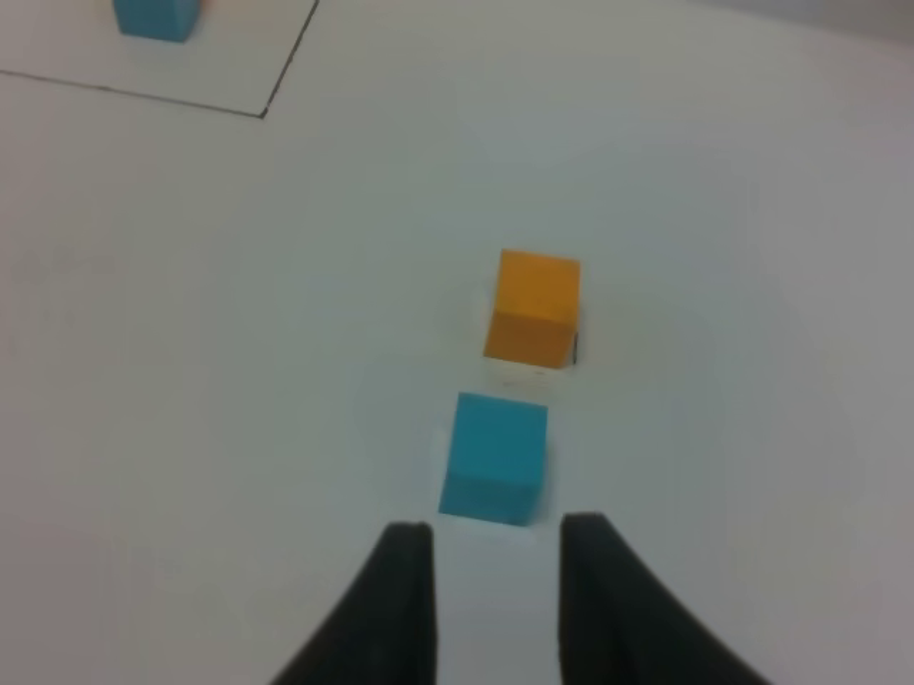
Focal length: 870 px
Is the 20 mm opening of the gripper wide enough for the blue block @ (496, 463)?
No.
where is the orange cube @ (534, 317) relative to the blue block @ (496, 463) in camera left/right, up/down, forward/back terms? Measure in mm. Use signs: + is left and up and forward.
(-20, +62, +48)
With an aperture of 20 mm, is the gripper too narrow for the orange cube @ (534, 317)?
Yes.
